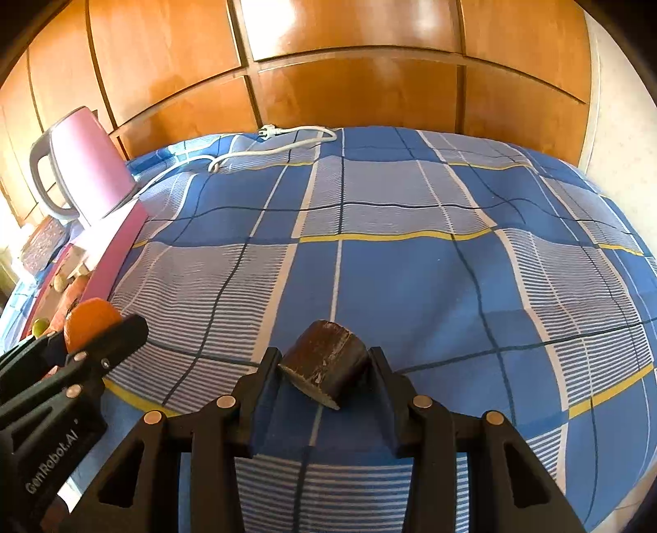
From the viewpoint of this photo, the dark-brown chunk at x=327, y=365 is ten centimetres away.
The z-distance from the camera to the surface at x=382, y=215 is twenty-one centimetres.
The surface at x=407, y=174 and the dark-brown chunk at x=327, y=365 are twenty-five centimetres apart.
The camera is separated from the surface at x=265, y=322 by fifteen centimetres.
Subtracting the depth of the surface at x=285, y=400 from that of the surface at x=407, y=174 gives fourteen centimetres.
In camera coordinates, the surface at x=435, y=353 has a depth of twelve centimetres.
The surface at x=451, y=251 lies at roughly seventeen centimetres from the camera.
